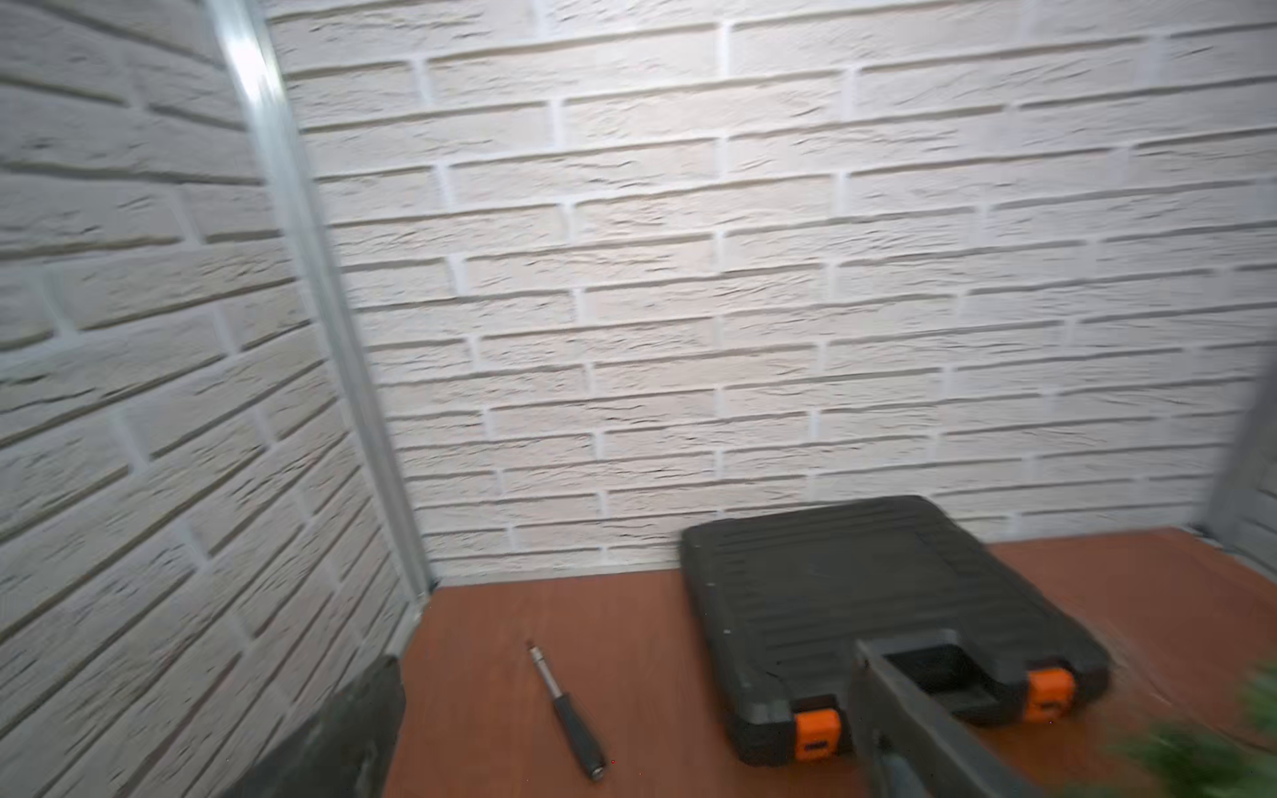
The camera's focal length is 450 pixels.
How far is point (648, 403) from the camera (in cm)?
63.0
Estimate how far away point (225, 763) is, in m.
0.361
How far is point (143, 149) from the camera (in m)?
0.339
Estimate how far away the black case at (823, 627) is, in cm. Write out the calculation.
Real span ≈ 35.4 cm
Edge pixels: (709, 649), (1035, 589)
Apparent span = √((1035 - 709)² + (649 - 589)²) = 331 px
Depth = focal length · real span / apparent span = 450 · 35.4 / 331 = 48.1 cm
